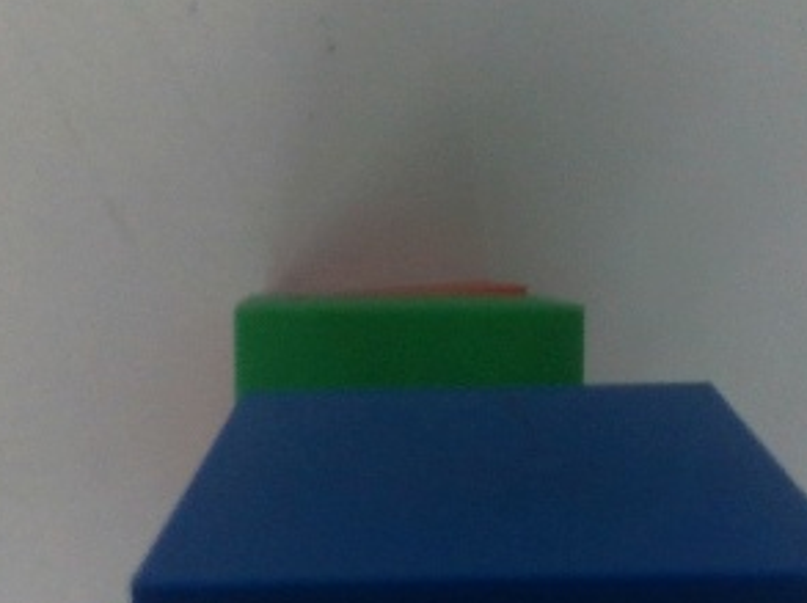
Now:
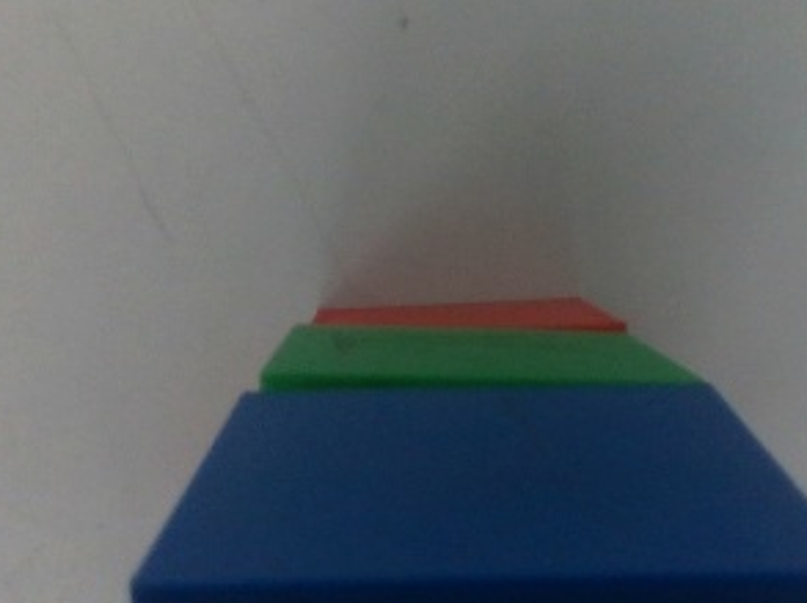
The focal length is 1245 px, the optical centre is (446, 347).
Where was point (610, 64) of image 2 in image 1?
[508, 83]
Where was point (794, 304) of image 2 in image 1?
[672, 283]
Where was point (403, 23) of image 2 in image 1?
[330, 50]
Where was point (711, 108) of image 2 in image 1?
[595, 119]
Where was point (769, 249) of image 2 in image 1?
[649, 237]
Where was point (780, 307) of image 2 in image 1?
[660, 286]
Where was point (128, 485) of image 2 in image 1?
[98, 461]
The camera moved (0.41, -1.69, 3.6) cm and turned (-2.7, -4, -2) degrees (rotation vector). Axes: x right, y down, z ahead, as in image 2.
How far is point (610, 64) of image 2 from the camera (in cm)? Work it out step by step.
Match in image 1: (508, 83)
Lens distortion: small
Without the rotation = (508, 83) rotated by (2.7, 4, 2) degrees = (607, 23)
Disparity in y = 23 - 64 = -41 px
Pixels from centre = 23 - 347 = -324 px
Depth = (focal length * move down - pixels from centre * move ahead) / disparity = (1245 * (-1.69) - (-324) * 3.6) / (-41) = (-2104.05 - (-1166.4)) / (-41) = -937.65 / (-41) = 22.9 cm
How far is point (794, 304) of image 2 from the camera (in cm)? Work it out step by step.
Match in image 1: (672, 283)
Lens distortion: small
Without the rotation = (672, 283) rotated by (2.7, 4, 2) degrees = (767, 232)
Disparity in y = 232 - 304 = -72 px
Pixels from centre = 232 - 347 = -115 px
Depth = (focal length * move down - pixels from centre * move ahead) / disparity = (1245 * (-1.69) - (-115) * 3.6) / (-72) = (-2104.05 - (-414)) / (-72) = -1690.05 / (-72) = 23.5 cm
